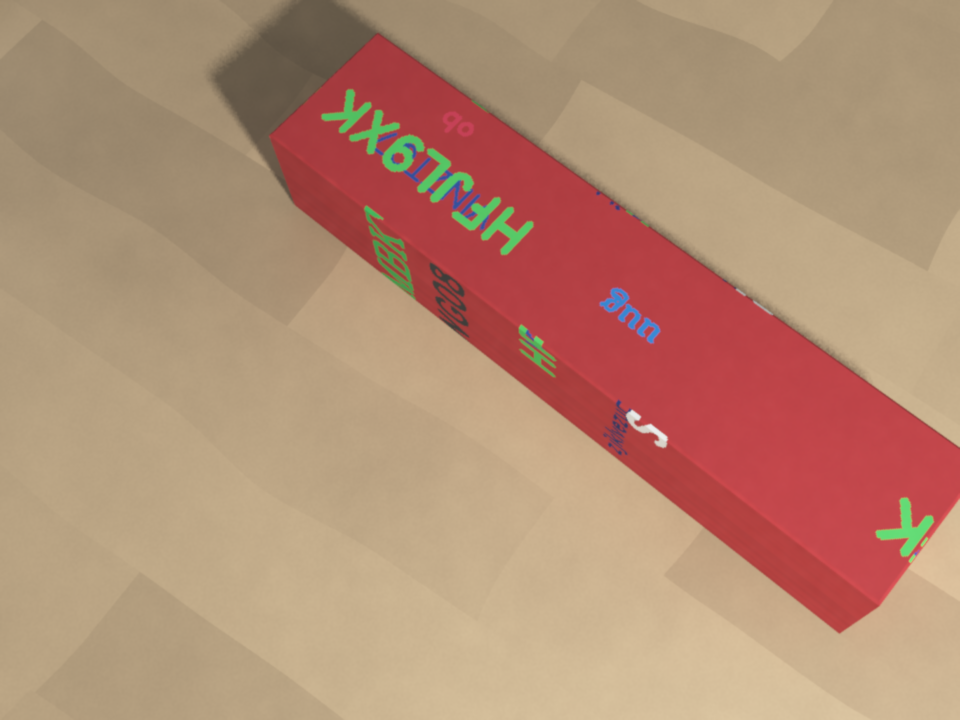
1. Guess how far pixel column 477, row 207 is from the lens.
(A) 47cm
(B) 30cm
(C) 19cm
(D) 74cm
B
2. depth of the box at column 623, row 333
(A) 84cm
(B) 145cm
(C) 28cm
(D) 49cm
C
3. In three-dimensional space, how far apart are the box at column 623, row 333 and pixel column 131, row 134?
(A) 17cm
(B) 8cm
A
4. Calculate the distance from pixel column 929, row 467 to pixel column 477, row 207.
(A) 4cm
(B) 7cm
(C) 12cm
C
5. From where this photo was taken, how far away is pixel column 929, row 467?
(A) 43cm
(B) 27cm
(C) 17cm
B
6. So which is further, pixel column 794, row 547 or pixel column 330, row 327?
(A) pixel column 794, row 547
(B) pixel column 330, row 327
B
